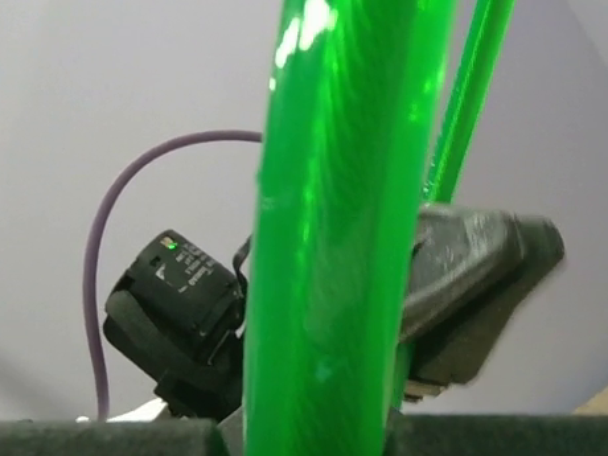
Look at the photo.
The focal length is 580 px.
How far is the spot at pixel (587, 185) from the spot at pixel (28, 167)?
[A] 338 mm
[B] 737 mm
[B] 737 mm
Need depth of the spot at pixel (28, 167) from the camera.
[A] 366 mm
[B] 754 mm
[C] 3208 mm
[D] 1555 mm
[B] 754 mm
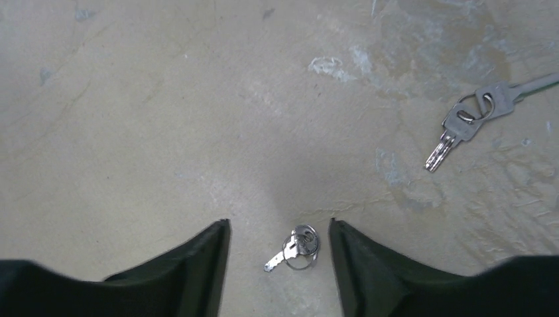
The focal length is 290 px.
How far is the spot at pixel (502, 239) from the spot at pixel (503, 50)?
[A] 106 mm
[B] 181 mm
[A] 106 mm
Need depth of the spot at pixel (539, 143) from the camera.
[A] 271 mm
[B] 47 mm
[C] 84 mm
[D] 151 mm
[D] 151 mm
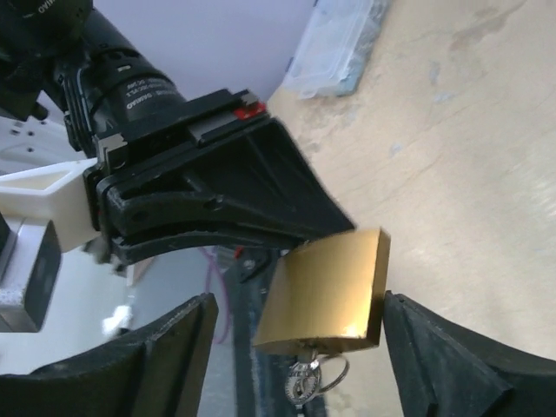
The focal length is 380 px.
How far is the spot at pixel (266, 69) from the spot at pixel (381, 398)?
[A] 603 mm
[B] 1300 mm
[A] 603 mm
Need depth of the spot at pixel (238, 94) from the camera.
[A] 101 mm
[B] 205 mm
[B] 205 mm
